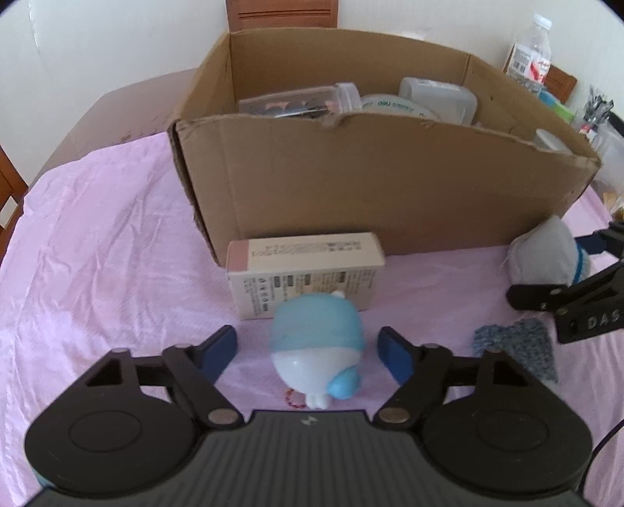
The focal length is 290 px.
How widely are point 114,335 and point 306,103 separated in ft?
0.683

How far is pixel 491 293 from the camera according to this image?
0.179 meters

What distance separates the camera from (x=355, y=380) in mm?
121

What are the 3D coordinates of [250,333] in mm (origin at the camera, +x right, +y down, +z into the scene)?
(-33, 40, 159)

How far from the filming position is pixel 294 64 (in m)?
0.255

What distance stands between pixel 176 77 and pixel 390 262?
21.08 inches

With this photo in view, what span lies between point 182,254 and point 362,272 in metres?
0.123

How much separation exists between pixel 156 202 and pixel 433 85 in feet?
0.977

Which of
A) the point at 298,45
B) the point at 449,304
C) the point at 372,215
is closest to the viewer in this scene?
the point at 372,215

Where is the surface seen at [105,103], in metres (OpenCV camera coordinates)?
(-0.391, -0.304, 0.392)

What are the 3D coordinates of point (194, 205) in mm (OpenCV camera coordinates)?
(-57, -28, 135)

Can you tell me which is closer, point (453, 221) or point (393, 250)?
point (453, 221)

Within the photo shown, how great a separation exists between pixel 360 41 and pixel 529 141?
202mm

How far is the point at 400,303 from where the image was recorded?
0.174m

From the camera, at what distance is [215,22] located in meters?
0.718

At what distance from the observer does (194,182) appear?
0.399 ft

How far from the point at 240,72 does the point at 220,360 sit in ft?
0.916

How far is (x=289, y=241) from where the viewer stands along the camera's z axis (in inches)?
5.89

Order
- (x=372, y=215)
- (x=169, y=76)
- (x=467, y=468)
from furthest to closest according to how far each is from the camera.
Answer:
(x=169, y=76)
(x=372, y=215)
(x=467, y=468)

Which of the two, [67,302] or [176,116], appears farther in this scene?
[67,302]

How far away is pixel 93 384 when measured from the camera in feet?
0.216

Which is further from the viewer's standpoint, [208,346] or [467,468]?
[208,346]

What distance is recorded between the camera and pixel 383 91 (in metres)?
0.291
